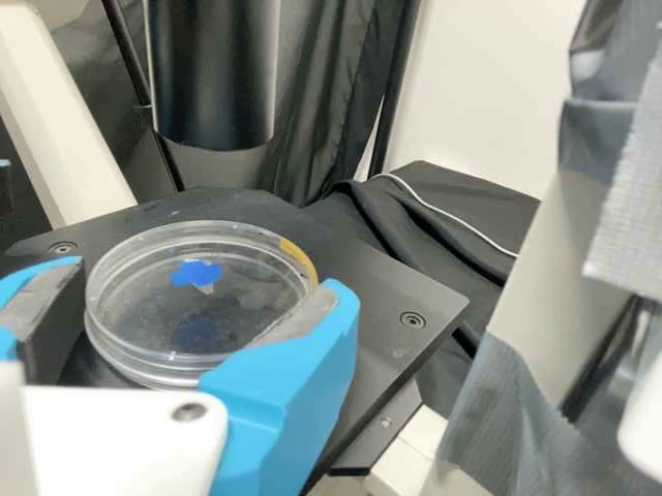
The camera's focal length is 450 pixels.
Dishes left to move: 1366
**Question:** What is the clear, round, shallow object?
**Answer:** It is a petri dish.

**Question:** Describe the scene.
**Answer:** A gripper with blue and grey fingers is around a clear round dish on a flat black platform. A dark cylinder hangs above the platform, with black fabric and white surfaces behind it. Silvery-grey tape is visible on the right side.

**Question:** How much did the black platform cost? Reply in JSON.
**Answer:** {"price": null, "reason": "The photo doesn't show what the platform cost."}

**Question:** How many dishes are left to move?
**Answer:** There are 1366 dishes left to move.

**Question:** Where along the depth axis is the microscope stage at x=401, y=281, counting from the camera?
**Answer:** 248 millimeters

